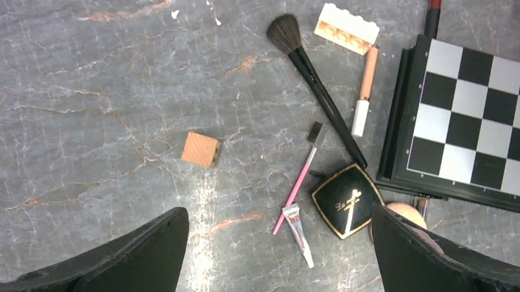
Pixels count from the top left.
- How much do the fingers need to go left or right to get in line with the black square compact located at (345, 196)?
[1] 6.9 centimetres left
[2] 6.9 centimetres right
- [2]
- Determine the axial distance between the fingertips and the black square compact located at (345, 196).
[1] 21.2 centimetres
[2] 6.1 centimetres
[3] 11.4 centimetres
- [3]
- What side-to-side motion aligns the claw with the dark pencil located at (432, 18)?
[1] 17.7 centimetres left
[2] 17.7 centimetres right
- [2]
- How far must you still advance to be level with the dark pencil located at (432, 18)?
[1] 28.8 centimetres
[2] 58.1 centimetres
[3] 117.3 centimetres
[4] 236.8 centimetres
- [1]
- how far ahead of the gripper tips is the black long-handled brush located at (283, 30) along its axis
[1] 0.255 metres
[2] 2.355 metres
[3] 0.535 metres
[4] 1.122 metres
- [1]
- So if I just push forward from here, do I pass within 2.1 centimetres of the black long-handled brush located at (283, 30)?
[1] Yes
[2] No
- [2]
